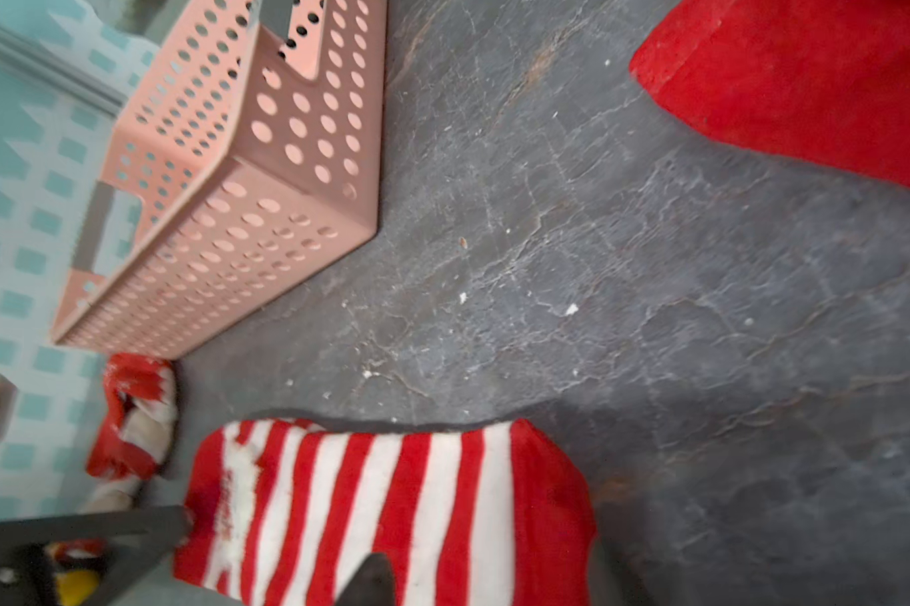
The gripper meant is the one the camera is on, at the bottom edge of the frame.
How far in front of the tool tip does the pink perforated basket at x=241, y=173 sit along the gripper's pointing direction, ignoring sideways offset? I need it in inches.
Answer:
Something like 5.2 in.
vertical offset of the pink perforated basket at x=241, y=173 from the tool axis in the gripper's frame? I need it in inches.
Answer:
It's 2.3 in up.
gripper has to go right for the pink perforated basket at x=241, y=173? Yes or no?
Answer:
No
